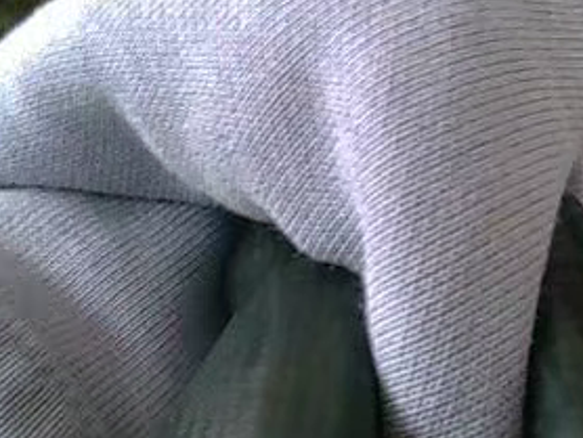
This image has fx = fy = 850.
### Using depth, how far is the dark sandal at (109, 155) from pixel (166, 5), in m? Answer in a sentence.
I can't spot any dark sandal.

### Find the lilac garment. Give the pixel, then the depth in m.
(372, 164), 0.063m

